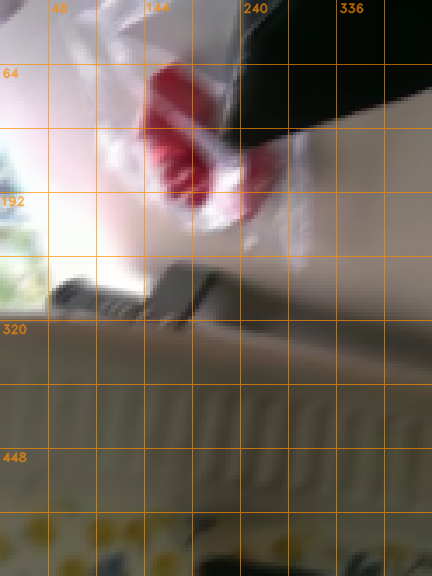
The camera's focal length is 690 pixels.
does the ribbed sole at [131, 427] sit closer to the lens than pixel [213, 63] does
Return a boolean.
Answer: True
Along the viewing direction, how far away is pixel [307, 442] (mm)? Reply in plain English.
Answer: The camera is separated from pixel [307, 442] by 107 mm.
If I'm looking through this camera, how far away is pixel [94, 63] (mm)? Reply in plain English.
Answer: Relative to the camera, pixel [94, 63] sits at a depth of 398 mm.
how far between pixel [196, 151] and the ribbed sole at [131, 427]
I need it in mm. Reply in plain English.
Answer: Pixel [196, 151] and the ribbed sole at [131, 427] sit about 293 mm from each other.
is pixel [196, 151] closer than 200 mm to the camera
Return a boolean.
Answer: False
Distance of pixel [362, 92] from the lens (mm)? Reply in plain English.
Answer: Judging by eye, pixel [362, 92] is 93 mm from the camera.
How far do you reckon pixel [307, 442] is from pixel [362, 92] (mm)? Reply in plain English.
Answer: Measured in 3D, the distance from pixel [307, 442] to pixel [362, 92] is 51 mm.
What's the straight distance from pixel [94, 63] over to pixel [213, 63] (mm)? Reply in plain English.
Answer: Measured in 3D, the distance from pixel [94, 63] to pixel [213, 63] is 83 mm.
